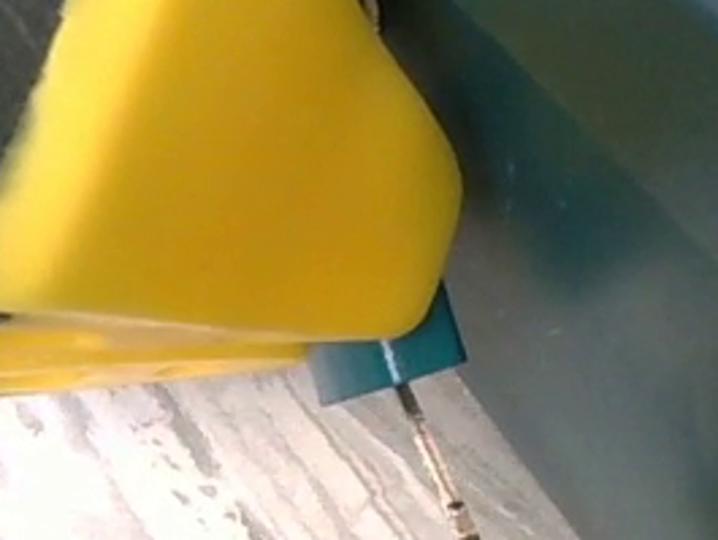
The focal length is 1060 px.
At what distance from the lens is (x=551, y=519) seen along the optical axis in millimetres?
137

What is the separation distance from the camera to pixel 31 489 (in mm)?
158

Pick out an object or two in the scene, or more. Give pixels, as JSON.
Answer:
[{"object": "tiny teal-blue padlock", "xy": [375, 370]}, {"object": "tiny slender grey metal key", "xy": [453, 495]}]

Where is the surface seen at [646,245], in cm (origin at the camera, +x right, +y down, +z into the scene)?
(2.2, -0.2, 7.8)

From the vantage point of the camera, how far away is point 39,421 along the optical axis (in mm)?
163

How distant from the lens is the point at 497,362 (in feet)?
0.425

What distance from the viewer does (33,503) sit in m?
0.157

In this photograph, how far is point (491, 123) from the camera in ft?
0.302

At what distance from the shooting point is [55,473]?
15.8 centimetres

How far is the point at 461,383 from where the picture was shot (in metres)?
0.148

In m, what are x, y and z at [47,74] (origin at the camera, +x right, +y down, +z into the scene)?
(-0.014, -0.009, 0.050)
